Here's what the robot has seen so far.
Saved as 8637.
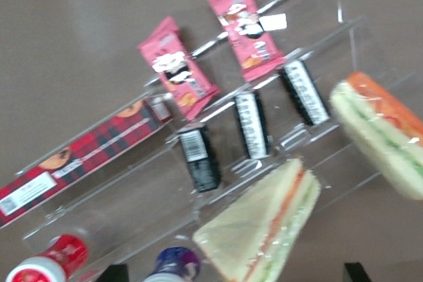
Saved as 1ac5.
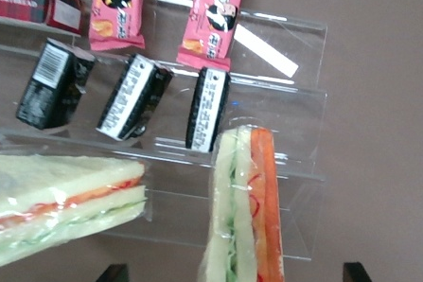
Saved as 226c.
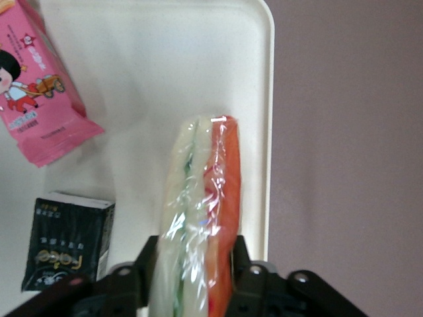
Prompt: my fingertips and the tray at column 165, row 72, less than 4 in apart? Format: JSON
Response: {"result": false}

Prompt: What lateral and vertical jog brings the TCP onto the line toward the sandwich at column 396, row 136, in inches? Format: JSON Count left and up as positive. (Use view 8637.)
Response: {"left_in": -5.1, "up_in": 1.4}

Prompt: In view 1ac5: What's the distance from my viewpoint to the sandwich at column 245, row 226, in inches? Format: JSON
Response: {"result_in": 10.0}

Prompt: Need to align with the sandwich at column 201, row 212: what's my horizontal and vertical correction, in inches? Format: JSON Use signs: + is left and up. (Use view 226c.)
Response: {"left_in": -0.1, "up_in": 0.9}

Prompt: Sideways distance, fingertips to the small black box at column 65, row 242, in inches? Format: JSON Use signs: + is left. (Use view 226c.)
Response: {"left_in": 3.9}

